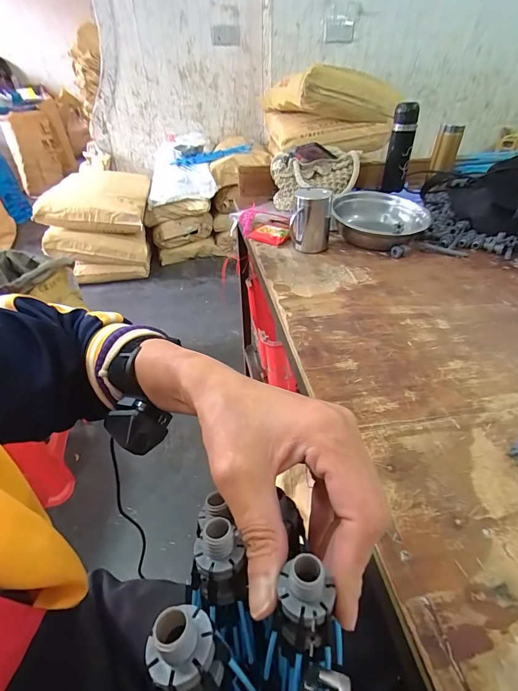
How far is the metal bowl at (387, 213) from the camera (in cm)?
82.8
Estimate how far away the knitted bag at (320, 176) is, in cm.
98.1
